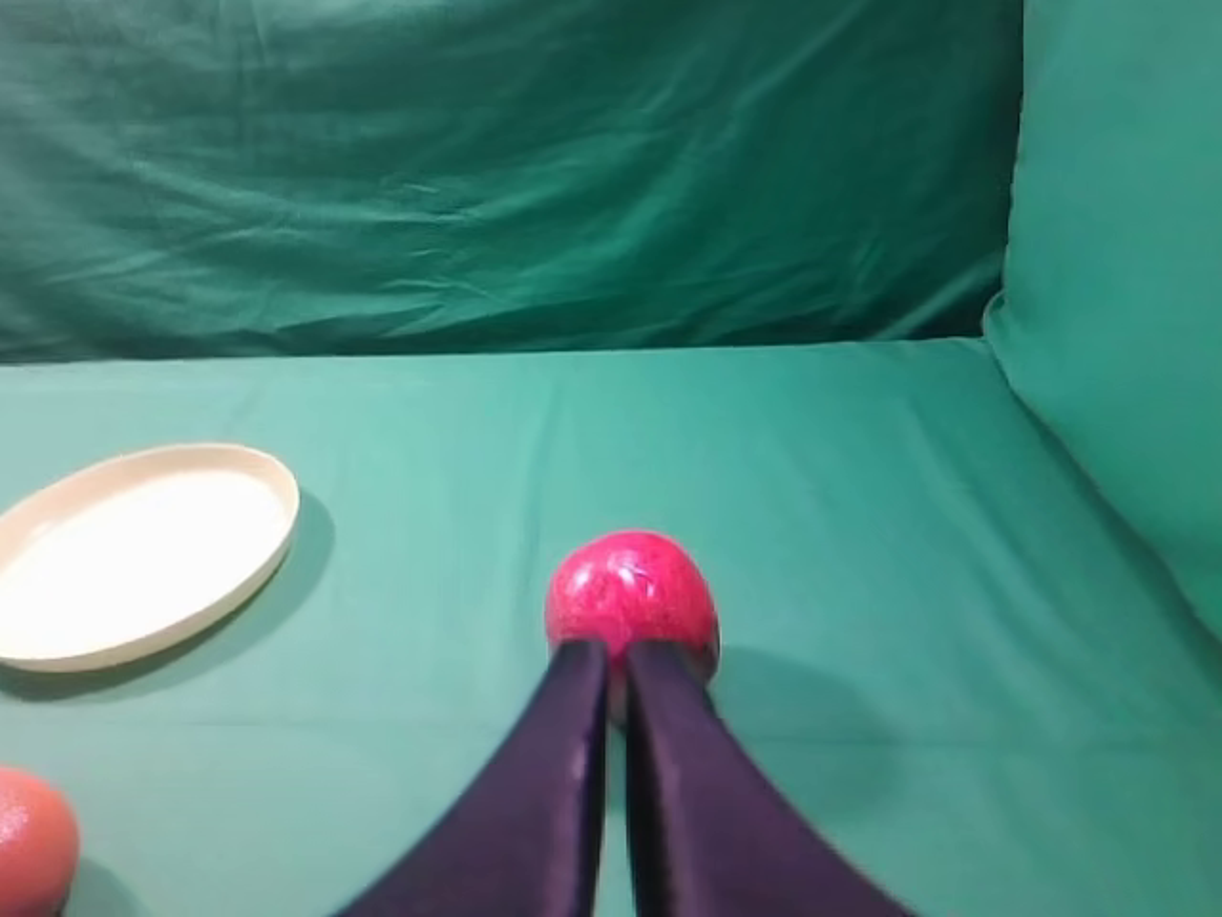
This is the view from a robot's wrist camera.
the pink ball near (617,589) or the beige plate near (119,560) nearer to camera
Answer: pink ball
